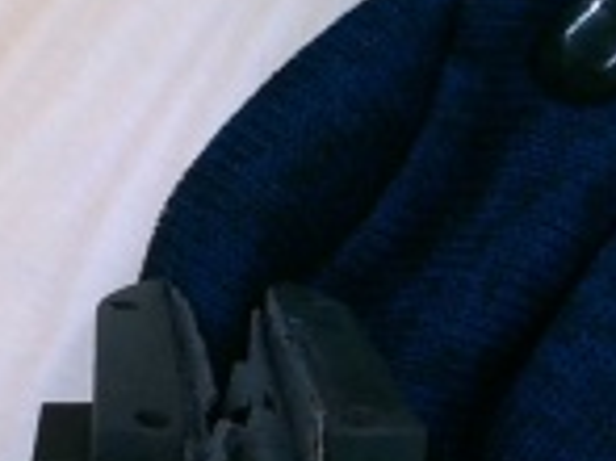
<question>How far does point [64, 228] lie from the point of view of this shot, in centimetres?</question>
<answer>Approximately 19 cm</answer>
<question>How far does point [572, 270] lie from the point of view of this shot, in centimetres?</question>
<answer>Approximately 10 cm</answer>
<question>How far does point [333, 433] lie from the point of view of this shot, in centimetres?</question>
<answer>Approximately 8 cm</answer>
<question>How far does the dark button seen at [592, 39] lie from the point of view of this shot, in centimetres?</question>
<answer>Approximately 10 cm</answer>
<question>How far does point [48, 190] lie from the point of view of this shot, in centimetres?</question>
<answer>Approximately 19 cm</answer>
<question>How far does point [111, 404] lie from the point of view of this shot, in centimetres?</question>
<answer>Approximately 8 cm</answer>
